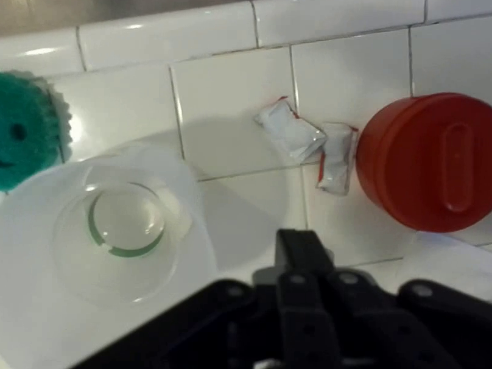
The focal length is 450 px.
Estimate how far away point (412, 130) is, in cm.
36.8
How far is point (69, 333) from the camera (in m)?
0.300
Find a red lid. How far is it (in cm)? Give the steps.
Pixel: (446, 150)
Edge pixels: (421, 230), (467, 96)
Size in the image = sqrt((467 - 421)**2 + (230 - 96)**2) = 142 px
True size ~ 11.5 cm
Distance from the camera = focal length * true size / size in the image = 450 * 11.5 / 142 = 36.4 cm
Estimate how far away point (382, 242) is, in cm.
45.7
